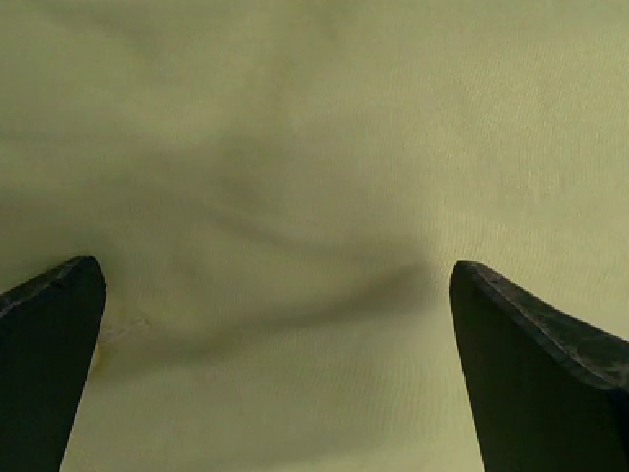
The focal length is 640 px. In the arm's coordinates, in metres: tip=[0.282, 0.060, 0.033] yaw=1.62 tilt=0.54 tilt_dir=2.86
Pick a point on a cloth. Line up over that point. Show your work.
Cloth: at (273, 59)
Going straight down, the gripper lands at: (265, 251)
Error right in the image ≈ 0.003 m
Error up in the image ≈ 0.047 m
Image right, in the arm's axes = (cos(yaw), sin(yaw)) = (cos(1.62), sin(1.62)) = (-0.049, 0.999)
Image up, in the arm's axes = (-sin(yaw), cos(yaw)) = (-0.999, -0.049)
Move = error right × image right + error up × image up = 0.003 × (-0.049, 0.999) + 0.047 × (-0.999, -0.049) = (-0.047, 0.001) m
New position = tip + move = (0.282, 0.060) + (-0.047, 0.001) = (0.235, 0.061) m
Length of the move = √((-0.047)² + 0.001²) = 0.047 m
Lined up before moving (within 0.02 m)? 0.047 ≥ 0.02, so no
